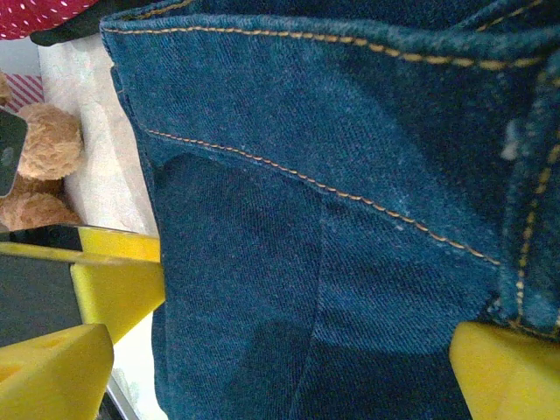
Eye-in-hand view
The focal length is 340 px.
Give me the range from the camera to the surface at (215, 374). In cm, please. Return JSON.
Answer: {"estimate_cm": 13.8}
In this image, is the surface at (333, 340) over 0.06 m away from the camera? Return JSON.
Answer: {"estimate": true}
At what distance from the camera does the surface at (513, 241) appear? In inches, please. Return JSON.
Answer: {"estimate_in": 3.0}
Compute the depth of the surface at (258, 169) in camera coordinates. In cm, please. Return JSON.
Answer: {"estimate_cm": 12.1}
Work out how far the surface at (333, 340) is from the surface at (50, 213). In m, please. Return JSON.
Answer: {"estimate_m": 0.367}
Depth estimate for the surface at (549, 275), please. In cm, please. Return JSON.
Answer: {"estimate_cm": 7.2}
